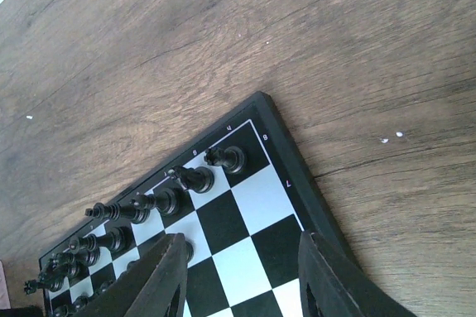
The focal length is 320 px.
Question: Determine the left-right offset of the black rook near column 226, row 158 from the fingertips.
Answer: left 0.009 metres

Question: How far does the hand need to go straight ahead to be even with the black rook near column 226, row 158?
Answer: 0.095 metres

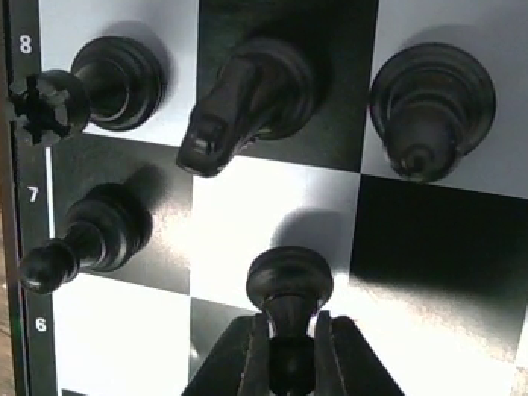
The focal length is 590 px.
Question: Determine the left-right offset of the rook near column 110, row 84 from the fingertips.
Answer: left 0.031 metres

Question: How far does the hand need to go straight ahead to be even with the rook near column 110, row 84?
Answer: 0.023 metres

